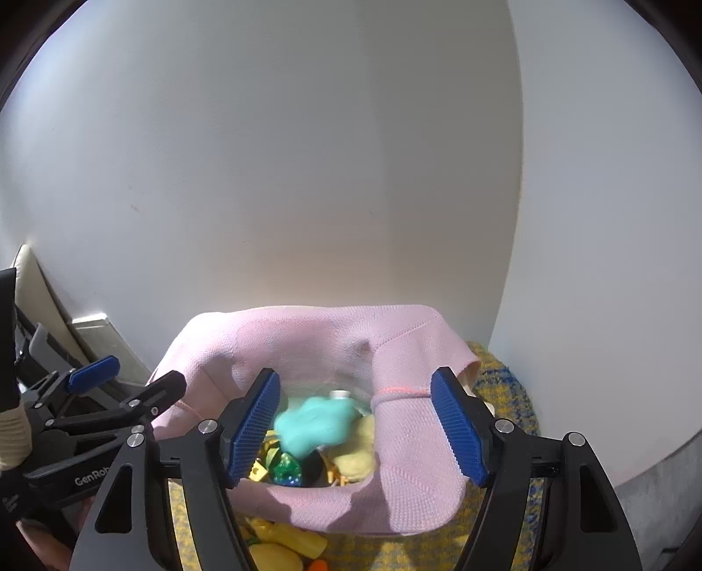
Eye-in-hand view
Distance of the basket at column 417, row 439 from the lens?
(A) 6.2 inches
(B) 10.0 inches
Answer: A
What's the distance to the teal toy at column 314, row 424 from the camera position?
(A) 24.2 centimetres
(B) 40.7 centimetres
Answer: A
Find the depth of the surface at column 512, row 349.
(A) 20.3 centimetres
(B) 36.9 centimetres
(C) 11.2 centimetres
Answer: B
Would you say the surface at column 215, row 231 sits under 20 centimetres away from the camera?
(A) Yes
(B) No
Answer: B
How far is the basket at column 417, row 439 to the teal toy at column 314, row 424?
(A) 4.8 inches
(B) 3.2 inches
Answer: A
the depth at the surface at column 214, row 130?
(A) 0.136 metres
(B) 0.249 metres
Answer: B
